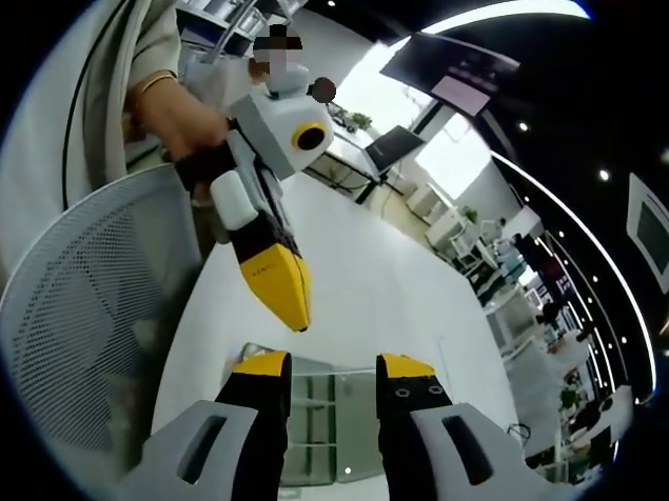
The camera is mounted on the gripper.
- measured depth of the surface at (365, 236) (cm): 66.2
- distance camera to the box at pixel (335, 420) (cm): 20.3
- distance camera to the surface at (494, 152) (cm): 402.0
